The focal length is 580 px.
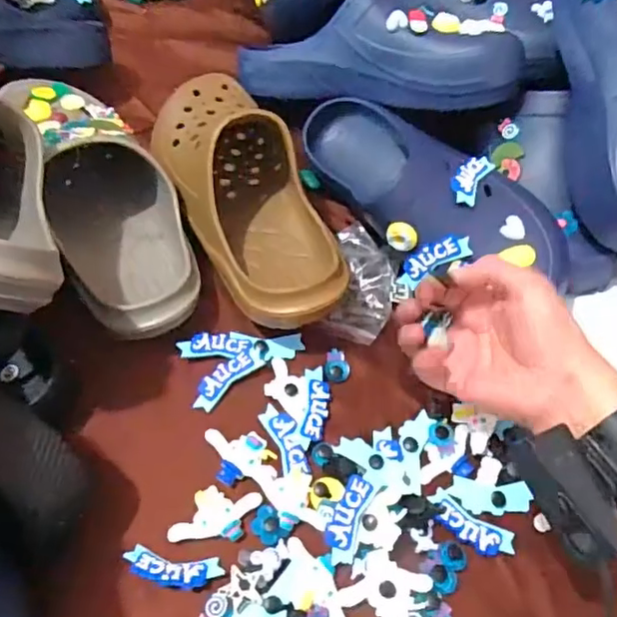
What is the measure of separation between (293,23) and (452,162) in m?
0.300

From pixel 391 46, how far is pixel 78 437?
1.357 feet

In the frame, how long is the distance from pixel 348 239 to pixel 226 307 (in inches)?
5.02

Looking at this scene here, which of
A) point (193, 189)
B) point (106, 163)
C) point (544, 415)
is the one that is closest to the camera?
point (544, 415)

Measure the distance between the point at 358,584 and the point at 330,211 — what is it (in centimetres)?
32.5

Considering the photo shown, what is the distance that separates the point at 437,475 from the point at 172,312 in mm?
236

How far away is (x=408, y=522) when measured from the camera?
15.40 inches

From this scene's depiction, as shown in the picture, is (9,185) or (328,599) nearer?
(328,599)

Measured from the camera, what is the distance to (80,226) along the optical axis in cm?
54.1

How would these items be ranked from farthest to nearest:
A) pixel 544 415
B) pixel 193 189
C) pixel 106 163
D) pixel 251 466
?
1. pixel 106 163
2. pixel 193 189
3. pixel 251 466
4. pixel 544 415

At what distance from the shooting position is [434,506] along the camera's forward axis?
40.1cm

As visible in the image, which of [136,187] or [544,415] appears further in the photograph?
[136,187]

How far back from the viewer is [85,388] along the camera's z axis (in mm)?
421

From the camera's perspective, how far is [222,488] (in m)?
0.404

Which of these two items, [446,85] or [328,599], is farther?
[446,85]

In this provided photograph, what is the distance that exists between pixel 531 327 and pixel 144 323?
27.9cm

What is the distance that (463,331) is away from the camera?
40.3 cm

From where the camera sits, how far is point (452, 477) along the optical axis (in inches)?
16.37

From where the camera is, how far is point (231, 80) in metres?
0.573

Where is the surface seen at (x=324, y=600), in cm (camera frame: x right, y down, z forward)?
(1.0, 18.4, 36.3)

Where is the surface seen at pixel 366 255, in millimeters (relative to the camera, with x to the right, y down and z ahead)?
(52, -48, 517)

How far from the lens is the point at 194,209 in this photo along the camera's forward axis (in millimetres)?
482

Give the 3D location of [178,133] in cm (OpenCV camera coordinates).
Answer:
(-11.8, -15.9, 52.3)
